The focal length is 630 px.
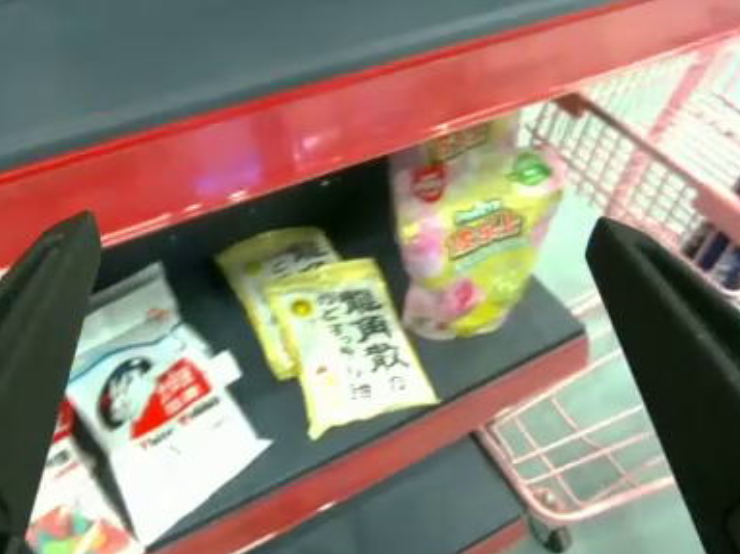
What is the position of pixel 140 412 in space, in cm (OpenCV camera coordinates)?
(-21.4, 12.6, 57.2)

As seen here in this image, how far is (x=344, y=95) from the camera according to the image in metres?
0.290

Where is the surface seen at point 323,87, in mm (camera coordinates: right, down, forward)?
(-22, -85, 285)

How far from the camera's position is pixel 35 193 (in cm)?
23.7

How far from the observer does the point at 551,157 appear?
0.644 metres

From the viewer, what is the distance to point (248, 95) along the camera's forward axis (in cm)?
26.9

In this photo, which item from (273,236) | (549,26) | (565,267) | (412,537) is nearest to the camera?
(549,26)

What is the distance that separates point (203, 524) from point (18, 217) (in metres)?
0.403

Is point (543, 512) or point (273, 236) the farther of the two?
point (543, 512)

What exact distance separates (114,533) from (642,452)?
101.9cm

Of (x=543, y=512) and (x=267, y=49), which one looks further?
(x=543, y=512)

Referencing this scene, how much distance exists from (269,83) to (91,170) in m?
0.084

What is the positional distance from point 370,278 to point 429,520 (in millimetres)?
452

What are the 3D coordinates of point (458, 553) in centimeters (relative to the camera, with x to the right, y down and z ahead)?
(12.7, 40.8, 96.7)

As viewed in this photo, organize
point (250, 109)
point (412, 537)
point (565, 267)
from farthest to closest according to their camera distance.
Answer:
1. point (565, 267)
2. point (412, 537)
3. point (250, 109)

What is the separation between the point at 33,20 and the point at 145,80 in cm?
9.7

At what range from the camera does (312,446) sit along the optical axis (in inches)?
24.12

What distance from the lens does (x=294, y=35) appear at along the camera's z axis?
30.2 centimetres

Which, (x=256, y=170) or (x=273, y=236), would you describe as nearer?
(x=256, y=170)

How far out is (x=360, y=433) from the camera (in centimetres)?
62.7

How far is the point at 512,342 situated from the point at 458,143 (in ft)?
0.748

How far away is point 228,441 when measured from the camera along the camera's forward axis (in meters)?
0.588

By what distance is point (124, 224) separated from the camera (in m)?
0.256
